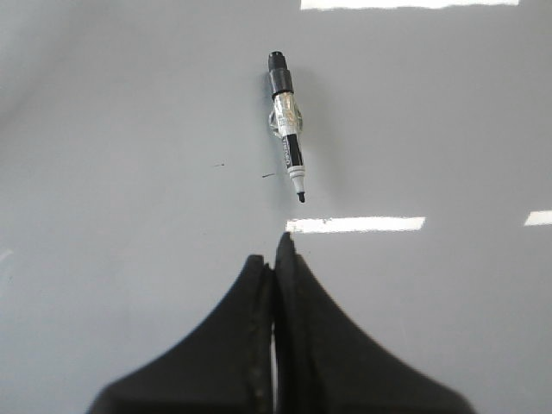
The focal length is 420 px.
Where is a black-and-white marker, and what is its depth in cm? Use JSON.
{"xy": [289, 139], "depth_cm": 35.3}
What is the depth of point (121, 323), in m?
0.35
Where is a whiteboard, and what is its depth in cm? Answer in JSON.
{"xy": [113, 129], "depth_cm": 37.9}
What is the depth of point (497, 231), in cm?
37.2
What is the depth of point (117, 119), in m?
0.38
